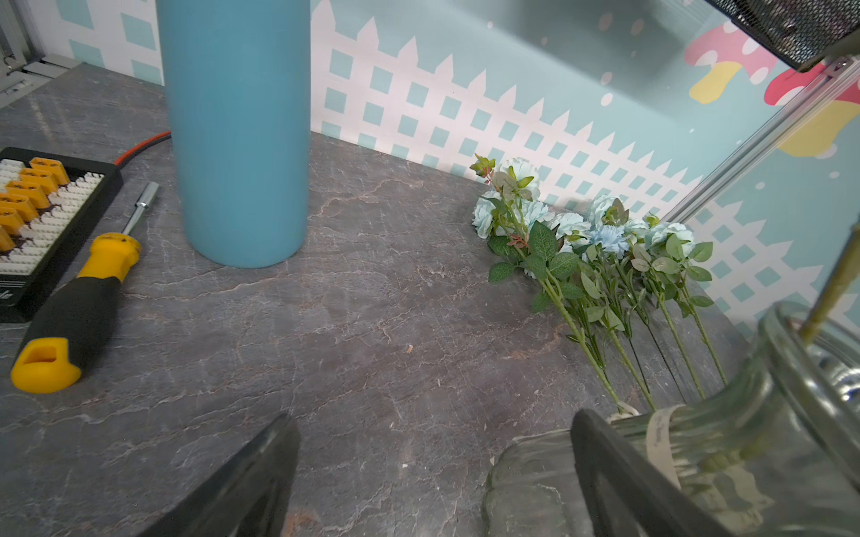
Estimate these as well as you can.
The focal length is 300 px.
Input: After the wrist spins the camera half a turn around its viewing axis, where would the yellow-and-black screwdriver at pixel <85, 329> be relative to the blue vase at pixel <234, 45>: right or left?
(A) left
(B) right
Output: (B)
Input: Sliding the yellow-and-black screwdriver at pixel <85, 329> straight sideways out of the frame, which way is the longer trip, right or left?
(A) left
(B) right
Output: (B)
